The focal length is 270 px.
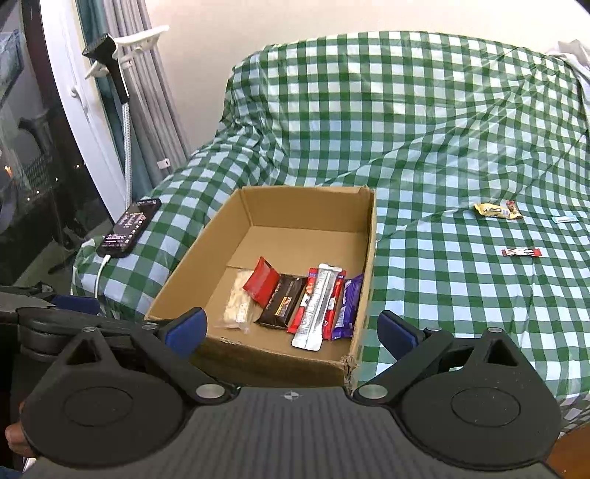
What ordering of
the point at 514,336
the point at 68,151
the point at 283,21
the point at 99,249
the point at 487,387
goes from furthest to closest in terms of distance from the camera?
the point at 68,151, the point at 283,21, the point at 99,249, the point at 514,336, the point at 487,387

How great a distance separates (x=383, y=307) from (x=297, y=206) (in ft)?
0.859

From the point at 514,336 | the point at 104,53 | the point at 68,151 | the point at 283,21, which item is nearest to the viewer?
the point at 514,336

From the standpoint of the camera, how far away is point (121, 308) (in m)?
0.356

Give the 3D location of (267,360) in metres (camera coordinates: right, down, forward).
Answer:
(-0.028, 0.120, 0.273)

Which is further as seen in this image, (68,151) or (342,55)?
(68,151)

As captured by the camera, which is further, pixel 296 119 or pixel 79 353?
pixel 296 119

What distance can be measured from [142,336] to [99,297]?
38.3cm

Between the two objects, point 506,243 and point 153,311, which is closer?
point 153,311

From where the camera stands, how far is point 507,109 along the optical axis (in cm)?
51.1

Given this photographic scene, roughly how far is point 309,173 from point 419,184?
0.297 metres

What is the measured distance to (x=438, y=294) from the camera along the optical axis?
0.428 metres

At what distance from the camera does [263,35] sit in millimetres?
735

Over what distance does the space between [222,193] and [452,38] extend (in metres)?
0.767

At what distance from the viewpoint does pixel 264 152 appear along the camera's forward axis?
0.757 metres

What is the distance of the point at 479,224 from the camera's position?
53.1cm

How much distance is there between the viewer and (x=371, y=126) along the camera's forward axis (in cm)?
66.2

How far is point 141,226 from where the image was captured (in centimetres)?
43.6

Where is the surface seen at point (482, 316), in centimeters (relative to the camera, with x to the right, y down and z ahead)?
(31.4, 11.5, 36.9)

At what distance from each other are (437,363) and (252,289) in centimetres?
38.1

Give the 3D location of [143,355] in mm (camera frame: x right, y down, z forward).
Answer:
(-46, 33, 70)

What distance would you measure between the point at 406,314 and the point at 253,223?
37.7cm

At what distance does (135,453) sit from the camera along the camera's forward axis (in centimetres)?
3.2
